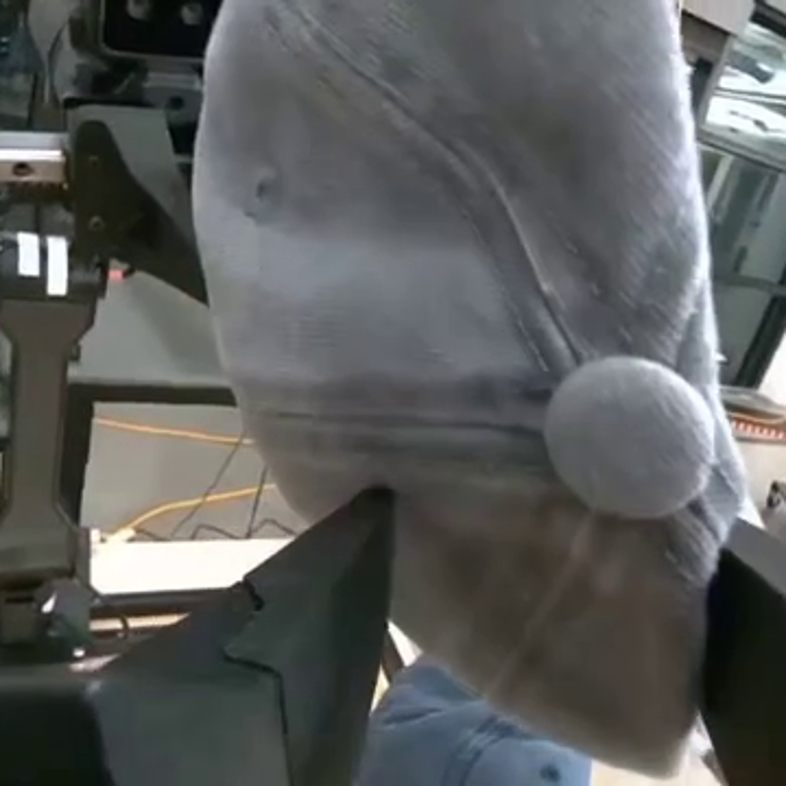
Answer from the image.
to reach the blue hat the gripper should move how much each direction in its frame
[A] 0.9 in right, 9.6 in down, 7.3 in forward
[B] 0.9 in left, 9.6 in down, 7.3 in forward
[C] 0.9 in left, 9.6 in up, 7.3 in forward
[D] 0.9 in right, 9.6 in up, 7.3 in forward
[B]
